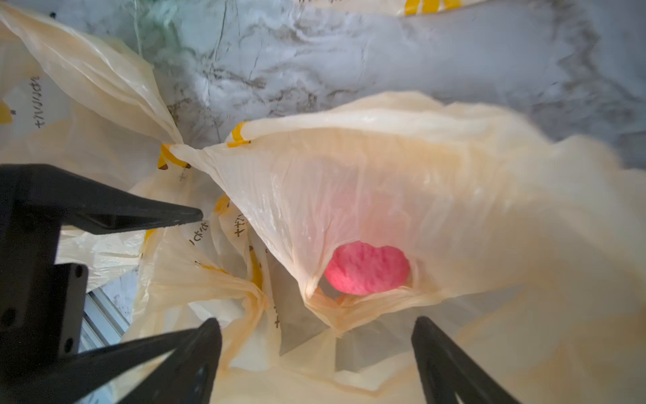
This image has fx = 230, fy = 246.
[request] The gripper must shift which way to line up with the bag at (86, 120), left or right?
[reply] left
[request] Along the direction of approach, how far does the bag at (86, 120) lie ahead of the tips? (Unit: centimeters)
[reply] 21.8
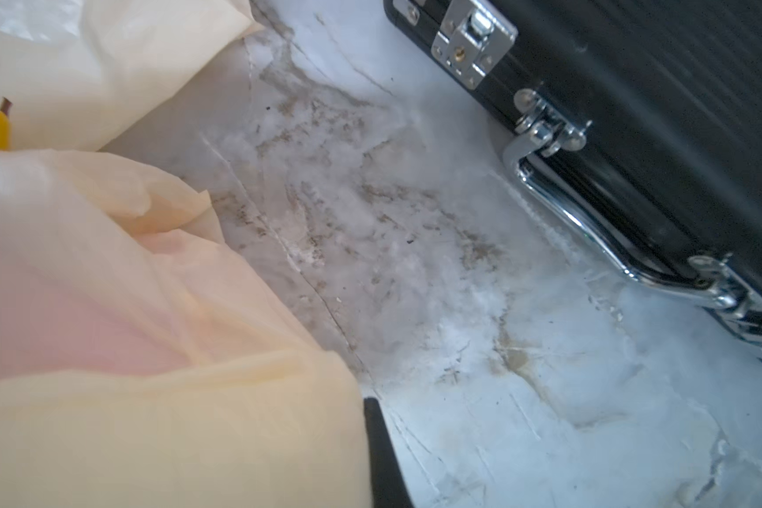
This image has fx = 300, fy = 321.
[request] The gripper must shift which way to line up with the black hard case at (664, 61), left or right?
[reply] right
[request] Along the direction of approach, how far does the black hard case lie ahead of the tips? (Unit: centimeters)
[reply] 5.4
